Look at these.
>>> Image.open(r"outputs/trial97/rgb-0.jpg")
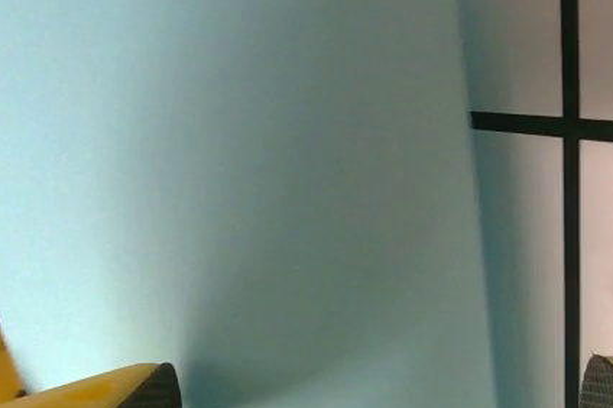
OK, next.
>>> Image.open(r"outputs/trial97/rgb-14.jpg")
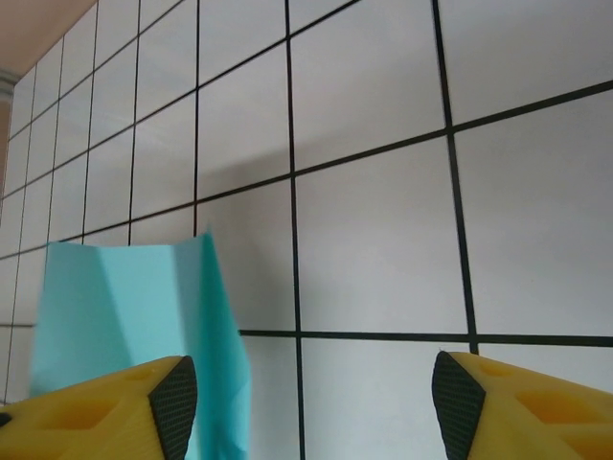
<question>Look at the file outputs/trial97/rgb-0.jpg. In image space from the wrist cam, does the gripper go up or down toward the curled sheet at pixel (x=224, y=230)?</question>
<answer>Up.</answer>
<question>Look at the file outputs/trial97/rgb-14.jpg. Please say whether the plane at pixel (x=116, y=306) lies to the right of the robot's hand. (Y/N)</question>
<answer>N.</answer>
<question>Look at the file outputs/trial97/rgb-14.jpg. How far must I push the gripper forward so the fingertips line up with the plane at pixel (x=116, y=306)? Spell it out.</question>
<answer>Nine centimetres.</answer>
